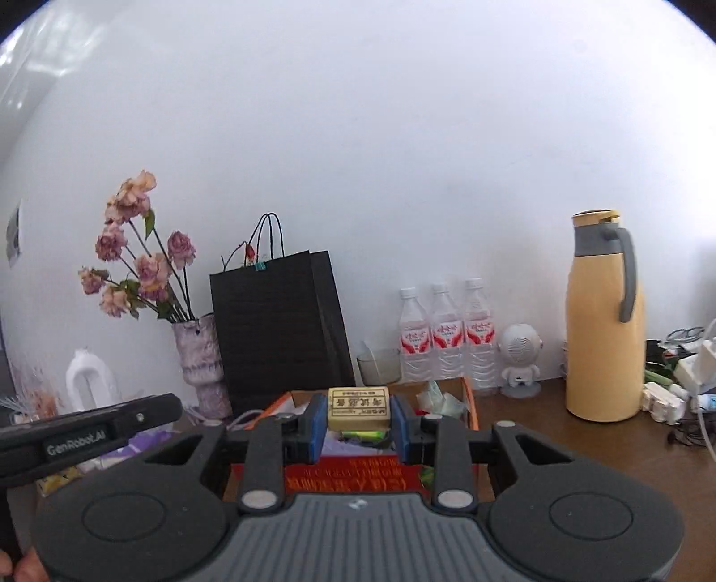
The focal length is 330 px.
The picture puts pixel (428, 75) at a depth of 555 mm.
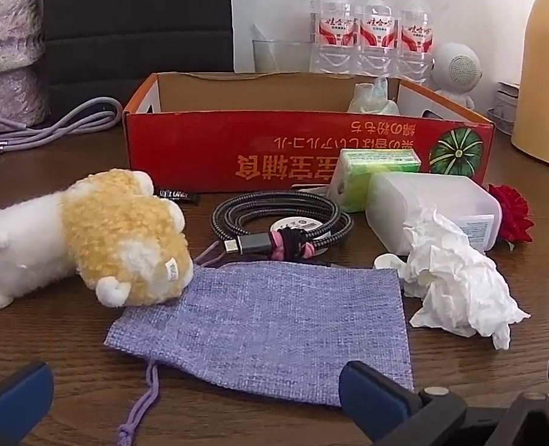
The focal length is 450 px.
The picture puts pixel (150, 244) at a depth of 199 mm.
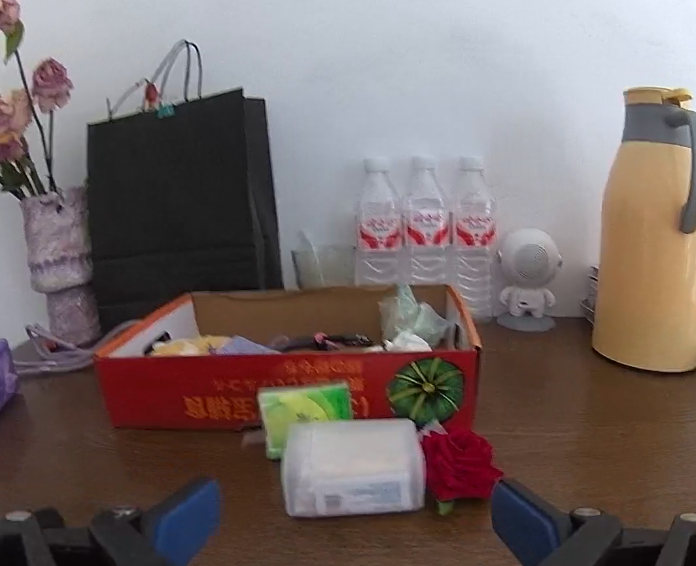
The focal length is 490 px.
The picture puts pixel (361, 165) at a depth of 670 mm.
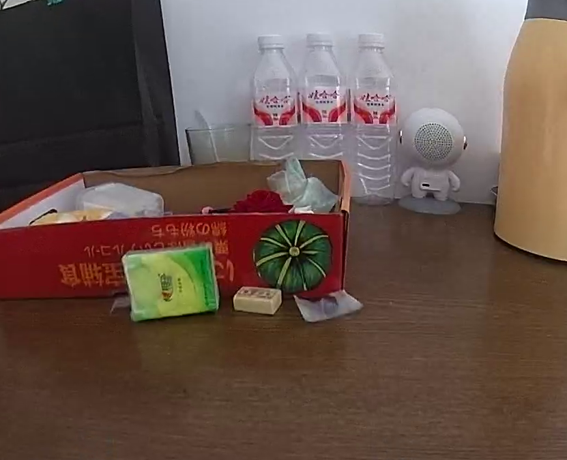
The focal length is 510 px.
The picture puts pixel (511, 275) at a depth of 439 mm.
